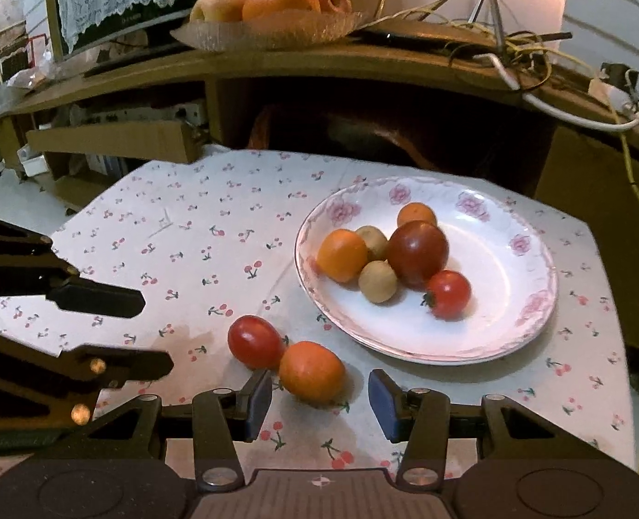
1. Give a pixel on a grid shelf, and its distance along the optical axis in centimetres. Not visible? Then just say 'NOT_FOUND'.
NOT_FOUND
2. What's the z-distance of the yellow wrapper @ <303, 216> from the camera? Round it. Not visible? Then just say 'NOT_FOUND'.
NOT_FOUND
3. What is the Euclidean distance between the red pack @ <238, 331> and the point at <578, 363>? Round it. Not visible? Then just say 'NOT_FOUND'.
NOT_FOUND
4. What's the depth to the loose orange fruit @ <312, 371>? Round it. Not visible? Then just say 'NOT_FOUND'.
16 centimeters
